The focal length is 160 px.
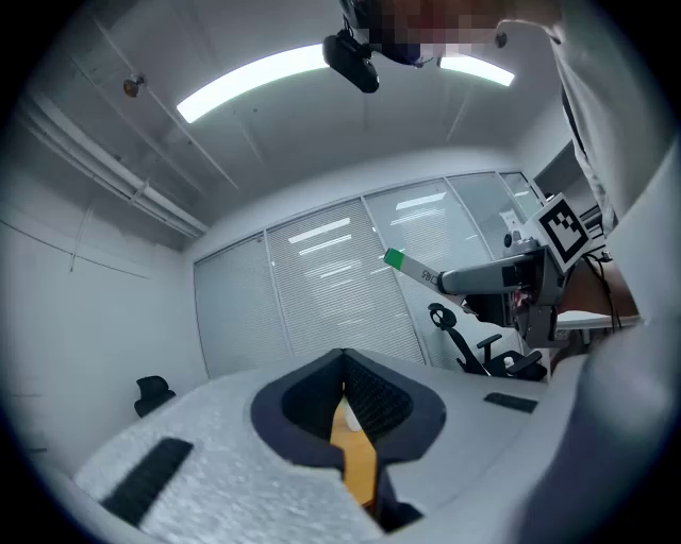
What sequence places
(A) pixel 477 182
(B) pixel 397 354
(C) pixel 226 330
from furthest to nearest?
1. (A) pixel 477 182
2. (C) pixel 226 330
3. (B) pixel 397 354

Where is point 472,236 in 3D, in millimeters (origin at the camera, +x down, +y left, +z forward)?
(-368, -1407, 1415)

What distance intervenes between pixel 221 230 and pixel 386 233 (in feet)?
6.286

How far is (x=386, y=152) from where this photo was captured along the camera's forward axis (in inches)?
68.94

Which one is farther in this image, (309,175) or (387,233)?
(309,175)

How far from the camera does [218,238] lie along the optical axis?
1650 millimetres

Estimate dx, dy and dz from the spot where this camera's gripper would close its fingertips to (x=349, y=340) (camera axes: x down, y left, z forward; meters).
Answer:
(0.539, -0.062, 1.181)

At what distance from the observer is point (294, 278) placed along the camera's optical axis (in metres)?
1.463

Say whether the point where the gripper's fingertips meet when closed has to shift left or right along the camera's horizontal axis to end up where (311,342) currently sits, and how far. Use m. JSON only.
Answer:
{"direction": "left", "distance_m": 0.268}

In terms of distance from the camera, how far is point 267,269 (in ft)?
4.958

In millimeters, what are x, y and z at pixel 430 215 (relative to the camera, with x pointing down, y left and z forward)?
(-585, -934, 1507)

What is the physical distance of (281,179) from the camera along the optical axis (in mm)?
1767

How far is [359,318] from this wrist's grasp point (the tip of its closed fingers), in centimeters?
127.8

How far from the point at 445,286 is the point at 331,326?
1283mm

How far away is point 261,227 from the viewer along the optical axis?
63.07 inches

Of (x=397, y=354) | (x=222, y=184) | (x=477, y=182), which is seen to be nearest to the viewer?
(x=397, y=354)

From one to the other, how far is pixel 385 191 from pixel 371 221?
16.71 inches

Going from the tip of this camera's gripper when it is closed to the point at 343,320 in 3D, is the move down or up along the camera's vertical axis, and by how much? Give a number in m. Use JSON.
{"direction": "down", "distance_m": 0.373}

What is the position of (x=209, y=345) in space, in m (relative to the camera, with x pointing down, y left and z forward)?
(0.823, 1.441, 1.365)

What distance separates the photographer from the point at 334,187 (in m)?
1.662

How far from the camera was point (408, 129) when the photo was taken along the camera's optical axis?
6.115ft

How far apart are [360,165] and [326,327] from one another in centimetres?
184.2

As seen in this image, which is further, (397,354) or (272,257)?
(272,257)

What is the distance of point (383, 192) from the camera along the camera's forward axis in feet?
5.278

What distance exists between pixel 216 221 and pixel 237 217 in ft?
1.177

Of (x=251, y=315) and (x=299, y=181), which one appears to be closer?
(x=251, y=315)

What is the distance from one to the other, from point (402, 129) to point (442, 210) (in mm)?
1554
